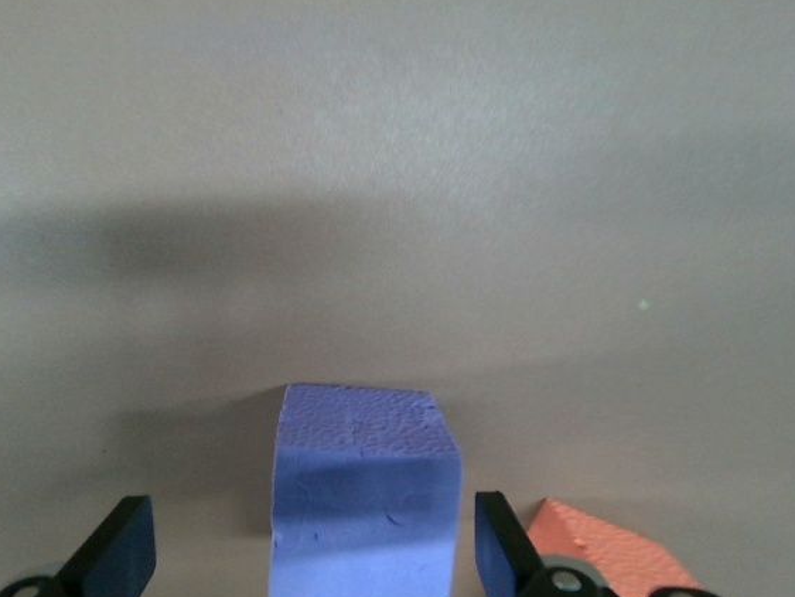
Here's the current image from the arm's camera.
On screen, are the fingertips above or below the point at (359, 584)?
above
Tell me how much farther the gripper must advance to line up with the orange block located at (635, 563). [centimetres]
4.2
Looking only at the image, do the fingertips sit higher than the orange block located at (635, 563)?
yes
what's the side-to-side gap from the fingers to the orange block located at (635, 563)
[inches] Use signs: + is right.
4.8
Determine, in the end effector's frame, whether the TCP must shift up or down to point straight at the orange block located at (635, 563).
down
